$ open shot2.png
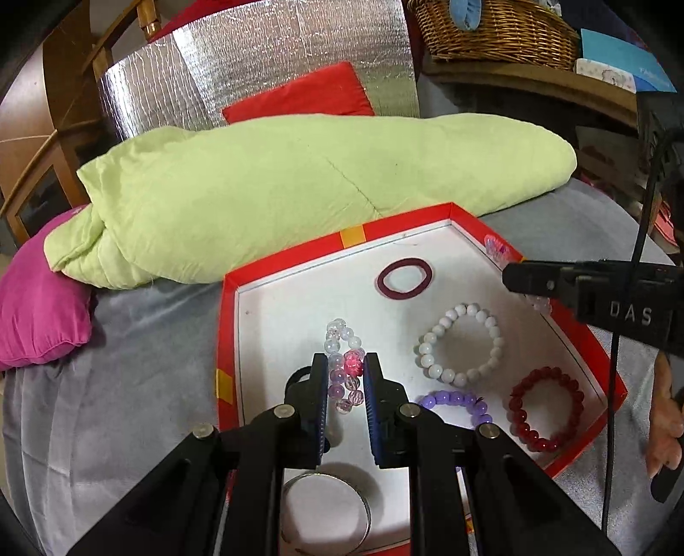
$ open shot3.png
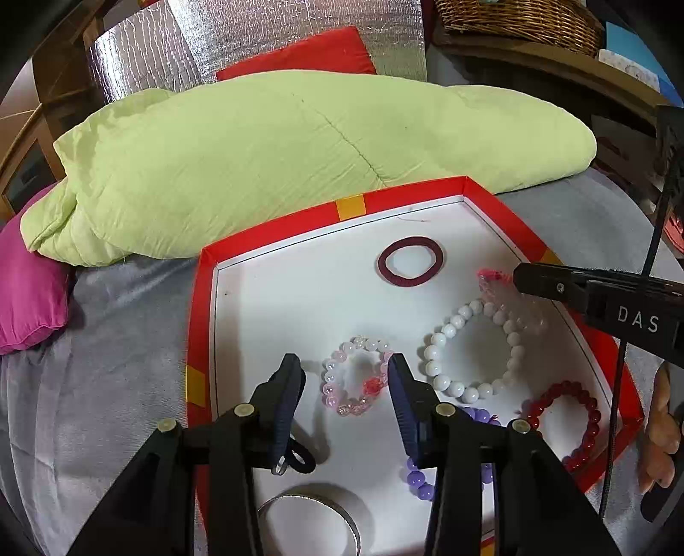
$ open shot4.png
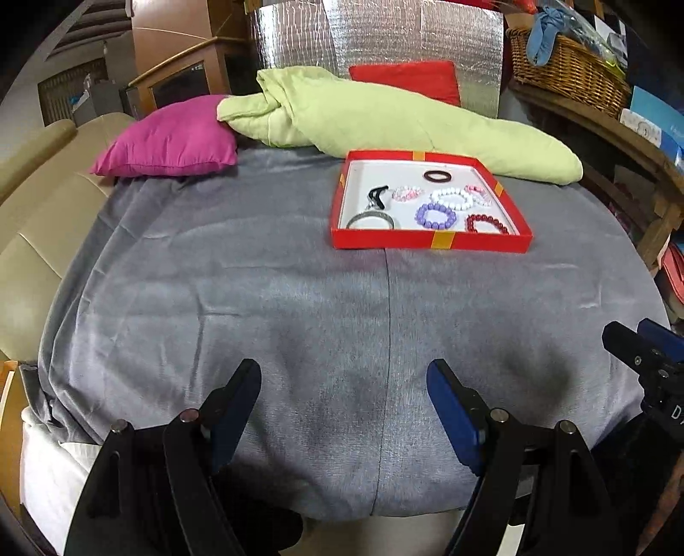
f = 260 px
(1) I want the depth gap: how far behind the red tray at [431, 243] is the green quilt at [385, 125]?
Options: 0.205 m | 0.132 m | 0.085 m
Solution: 0.132 m
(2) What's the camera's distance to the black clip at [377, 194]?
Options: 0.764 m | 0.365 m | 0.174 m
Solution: 0.365 m
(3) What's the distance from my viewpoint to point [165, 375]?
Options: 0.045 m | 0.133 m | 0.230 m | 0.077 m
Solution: 0.230 m
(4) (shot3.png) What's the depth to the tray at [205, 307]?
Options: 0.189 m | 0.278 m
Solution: 0.189 m
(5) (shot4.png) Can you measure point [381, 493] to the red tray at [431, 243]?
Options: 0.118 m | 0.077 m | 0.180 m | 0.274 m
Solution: 0.274 m
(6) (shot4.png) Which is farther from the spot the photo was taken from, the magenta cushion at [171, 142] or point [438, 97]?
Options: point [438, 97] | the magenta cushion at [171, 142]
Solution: point [438, 97]
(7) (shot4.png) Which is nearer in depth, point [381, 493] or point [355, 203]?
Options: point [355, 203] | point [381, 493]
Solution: point [381, 493]
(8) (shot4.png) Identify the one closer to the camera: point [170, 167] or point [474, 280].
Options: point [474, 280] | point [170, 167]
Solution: point [474, 280]
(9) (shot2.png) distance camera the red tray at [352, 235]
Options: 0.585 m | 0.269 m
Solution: 0.269 m
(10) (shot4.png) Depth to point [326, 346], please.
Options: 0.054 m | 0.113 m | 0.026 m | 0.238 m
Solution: 0.238 m
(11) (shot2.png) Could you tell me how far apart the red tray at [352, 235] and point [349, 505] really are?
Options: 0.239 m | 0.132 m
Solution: 0.239 m
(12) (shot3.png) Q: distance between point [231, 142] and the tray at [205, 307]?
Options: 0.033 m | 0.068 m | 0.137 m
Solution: 0.137 m
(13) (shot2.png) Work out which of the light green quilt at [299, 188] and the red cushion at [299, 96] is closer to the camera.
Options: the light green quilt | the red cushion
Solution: the light green quilt
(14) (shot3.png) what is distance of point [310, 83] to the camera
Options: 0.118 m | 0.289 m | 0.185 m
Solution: 0.185 m
